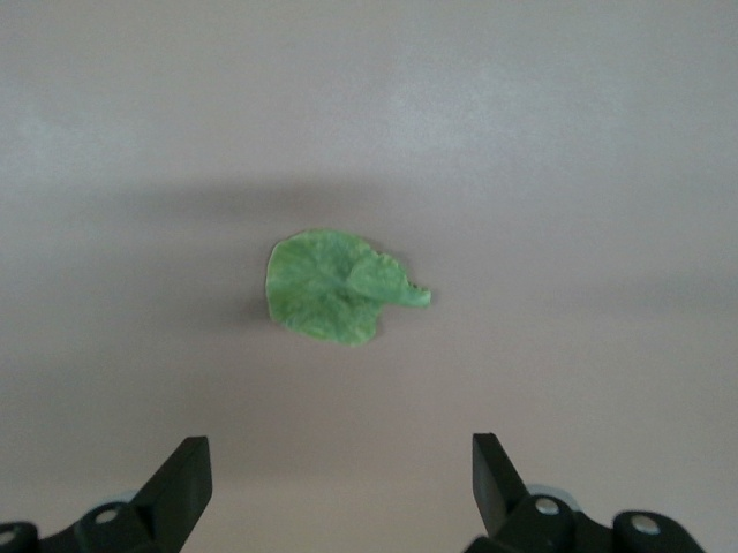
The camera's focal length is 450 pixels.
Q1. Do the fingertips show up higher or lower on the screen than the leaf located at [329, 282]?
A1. lower

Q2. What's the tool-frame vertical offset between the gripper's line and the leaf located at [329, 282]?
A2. up by 28 mm

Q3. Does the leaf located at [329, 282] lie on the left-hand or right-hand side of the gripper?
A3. left

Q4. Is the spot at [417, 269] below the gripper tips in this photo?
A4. no

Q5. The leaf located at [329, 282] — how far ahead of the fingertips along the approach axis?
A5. 245 mm

